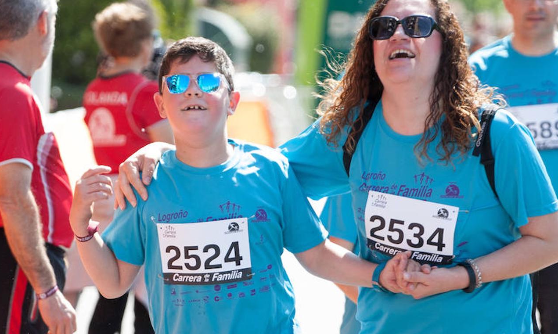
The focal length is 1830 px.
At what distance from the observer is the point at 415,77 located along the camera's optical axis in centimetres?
607

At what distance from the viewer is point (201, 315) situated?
233 inches

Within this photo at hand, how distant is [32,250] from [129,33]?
3436mm

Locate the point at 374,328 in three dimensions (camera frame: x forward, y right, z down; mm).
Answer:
(6188, 322, 547)

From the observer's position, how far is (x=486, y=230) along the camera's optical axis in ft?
19.5

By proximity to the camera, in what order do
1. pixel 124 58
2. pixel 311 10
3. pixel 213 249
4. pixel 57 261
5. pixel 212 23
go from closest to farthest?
pixel 213 249, pixel 57 261, pixel 124 58, pixel 311 10, pixel 212 23

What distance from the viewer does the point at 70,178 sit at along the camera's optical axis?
1200cm

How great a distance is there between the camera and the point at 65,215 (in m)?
8.00

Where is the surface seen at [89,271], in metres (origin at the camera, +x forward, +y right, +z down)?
(6.00, -0.62, 0.34)

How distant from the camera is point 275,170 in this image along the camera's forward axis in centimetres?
624

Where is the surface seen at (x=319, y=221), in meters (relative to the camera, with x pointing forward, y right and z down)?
(6.35, 0.14, 0.19)

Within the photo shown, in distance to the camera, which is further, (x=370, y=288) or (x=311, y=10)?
(x=311, y=10)

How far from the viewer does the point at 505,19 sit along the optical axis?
69549 millimetres

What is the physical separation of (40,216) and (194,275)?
198 cm

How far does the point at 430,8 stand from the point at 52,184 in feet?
7.56

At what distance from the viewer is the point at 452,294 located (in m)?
5.92

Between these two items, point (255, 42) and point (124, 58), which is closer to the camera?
point (124, 58)

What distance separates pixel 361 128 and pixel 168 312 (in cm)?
96

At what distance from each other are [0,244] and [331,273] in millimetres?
1857

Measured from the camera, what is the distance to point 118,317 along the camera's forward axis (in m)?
9.56

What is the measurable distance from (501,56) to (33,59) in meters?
2.63

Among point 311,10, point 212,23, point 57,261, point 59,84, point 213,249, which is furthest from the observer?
point 212,23

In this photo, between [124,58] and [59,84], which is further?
[59,84]
